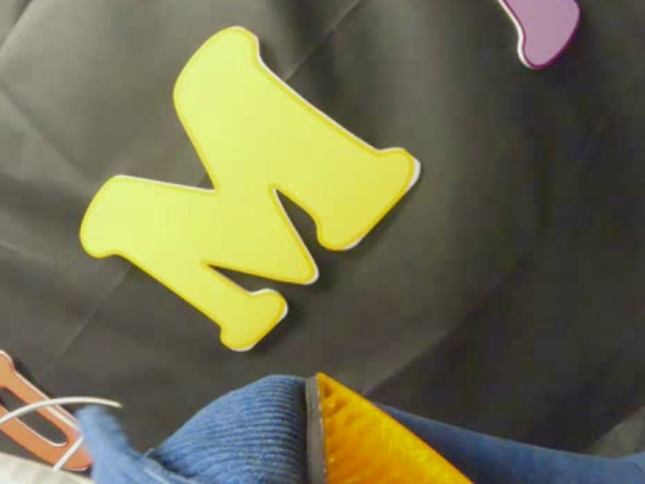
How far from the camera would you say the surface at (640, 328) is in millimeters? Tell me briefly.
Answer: Looks like 596 millimetres.
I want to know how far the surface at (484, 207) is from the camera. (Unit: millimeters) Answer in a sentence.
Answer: The depth is 497 millimetres.
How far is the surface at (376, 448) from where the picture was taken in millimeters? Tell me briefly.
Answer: Looks like 100 millimetres.
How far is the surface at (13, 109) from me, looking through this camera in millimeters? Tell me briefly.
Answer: About 469 millimetres from the camera.
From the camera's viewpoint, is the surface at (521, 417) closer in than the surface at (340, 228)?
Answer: No
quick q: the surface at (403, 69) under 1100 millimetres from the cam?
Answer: Yes
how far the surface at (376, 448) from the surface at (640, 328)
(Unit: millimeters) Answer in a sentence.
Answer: It comes to 728 millimetres.
